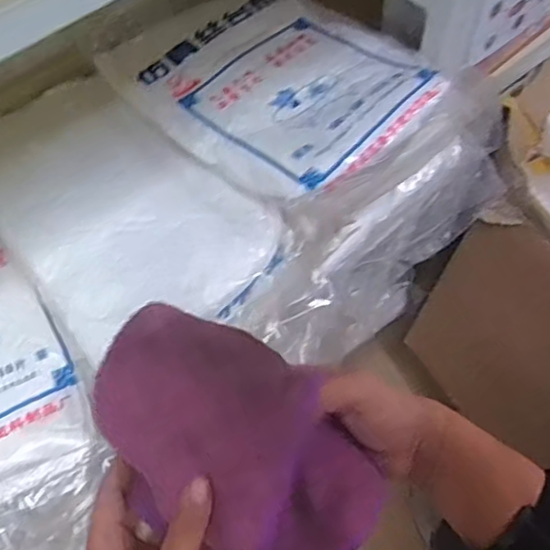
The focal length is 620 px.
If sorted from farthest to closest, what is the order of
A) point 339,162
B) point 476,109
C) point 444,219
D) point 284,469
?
point 444,219 > point 476,109 > point 339,162 > point 284,469

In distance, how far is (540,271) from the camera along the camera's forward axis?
670mm

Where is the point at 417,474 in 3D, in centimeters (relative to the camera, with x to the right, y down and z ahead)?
(9.3, 13.0, 41.6)

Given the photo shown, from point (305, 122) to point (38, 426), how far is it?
1.159 feet

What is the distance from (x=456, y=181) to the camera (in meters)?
0.665

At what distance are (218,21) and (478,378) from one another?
1.801 ft

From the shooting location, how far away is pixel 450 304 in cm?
81.3

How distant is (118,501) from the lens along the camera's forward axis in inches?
15.79

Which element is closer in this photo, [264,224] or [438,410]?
[438,410]

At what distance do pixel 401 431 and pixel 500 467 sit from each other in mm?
66

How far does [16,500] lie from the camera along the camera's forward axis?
1.622 feet

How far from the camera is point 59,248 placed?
575 millimetres

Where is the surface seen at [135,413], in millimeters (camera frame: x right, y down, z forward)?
(-91, 90, 405)

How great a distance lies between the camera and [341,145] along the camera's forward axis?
54.5 cm

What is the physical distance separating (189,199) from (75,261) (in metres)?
0.120

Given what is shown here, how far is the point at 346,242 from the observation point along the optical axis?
637 mm

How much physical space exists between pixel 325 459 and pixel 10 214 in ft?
1.272

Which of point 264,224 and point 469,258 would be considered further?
point 469,258

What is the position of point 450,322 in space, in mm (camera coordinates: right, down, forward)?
(231, 61, 826)

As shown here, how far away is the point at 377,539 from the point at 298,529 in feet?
2.012

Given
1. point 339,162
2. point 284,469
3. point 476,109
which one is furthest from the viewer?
point 476,109

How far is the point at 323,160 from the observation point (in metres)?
0.540

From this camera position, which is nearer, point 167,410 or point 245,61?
point 167,410
